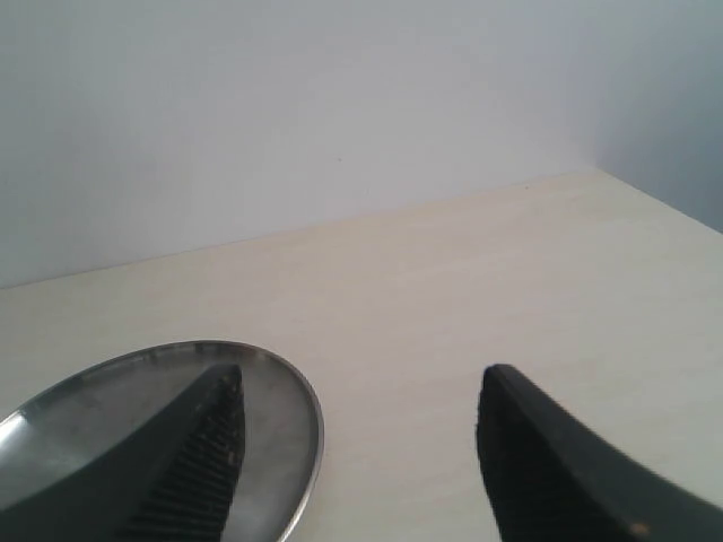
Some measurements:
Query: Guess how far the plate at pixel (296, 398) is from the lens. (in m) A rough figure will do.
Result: 0.42 metres, roughly.
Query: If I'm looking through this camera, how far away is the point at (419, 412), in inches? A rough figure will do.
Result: Approximately 16 inches.
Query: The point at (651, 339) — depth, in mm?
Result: Maybe 437 millimetres.
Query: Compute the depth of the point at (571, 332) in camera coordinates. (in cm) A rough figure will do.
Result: The camera is 46 centimetres from the point at (571, 332).
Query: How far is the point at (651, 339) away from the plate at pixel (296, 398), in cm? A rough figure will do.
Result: 28 centimetres
